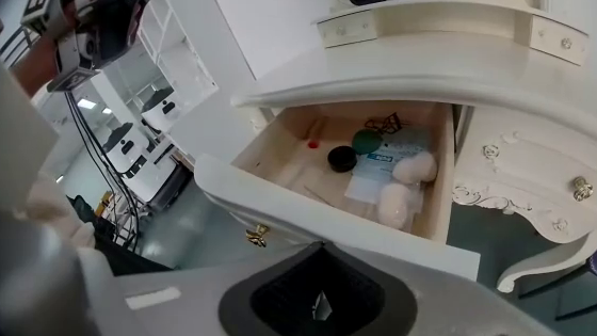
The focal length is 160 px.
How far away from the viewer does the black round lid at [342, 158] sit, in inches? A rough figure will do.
about 11 inches
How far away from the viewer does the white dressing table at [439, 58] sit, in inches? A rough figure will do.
about 7 inches
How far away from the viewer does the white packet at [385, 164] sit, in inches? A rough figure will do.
about 10 inches
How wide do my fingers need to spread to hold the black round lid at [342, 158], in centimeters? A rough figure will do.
about 5 centimeters
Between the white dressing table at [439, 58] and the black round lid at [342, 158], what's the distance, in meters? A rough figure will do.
about 0.21 meters
